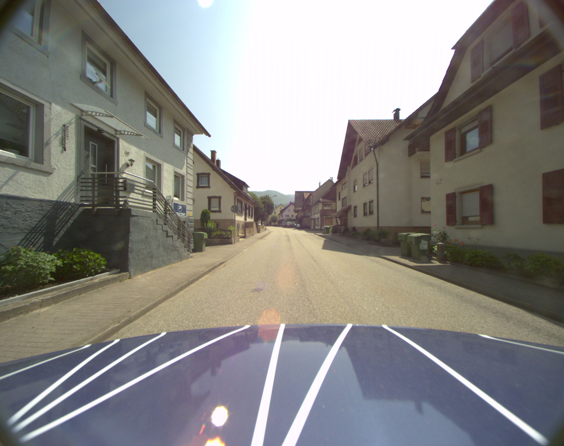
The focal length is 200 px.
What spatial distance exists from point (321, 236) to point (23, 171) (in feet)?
74.9

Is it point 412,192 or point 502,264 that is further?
point 412,192

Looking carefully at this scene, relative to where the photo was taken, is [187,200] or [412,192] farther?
[412,192]

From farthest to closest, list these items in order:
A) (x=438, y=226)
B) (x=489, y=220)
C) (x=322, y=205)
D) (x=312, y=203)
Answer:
(x=312, y=203), (x=322, y=205), (x=438, y=226), (x=489, y=220)

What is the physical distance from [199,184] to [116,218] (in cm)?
1588

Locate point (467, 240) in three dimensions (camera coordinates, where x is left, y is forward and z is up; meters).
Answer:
(-7.77, 8.37, -0.64)

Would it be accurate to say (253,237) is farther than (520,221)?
Yes

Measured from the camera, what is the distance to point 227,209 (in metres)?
19.9

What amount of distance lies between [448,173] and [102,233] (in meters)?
13.4

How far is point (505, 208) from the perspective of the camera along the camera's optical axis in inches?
270

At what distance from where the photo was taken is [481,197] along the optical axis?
763 cm

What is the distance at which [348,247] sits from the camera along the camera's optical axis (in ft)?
45.9

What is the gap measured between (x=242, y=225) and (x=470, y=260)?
20.1 meters

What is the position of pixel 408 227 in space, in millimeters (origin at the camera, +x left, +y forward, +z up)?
(-10165, 16086, -212)

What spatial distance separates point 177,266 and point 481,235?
463 inches

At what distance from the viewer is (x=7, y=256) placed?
386cm

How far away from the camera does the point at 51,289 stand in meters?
4.10

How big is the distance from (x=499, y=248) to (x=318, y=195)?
47.5 m

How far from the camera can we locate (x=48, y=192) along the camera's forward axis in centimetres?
459

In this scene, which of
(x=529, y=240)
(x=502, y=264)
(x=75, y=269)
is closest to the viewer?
(x=75, y=269)

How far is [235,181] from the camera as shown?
24518mm

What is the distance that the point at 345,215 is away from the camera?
23800 mm

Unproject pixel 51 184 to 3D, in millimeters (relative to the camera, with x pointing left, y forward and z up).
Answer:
(5438, 4660, 949)
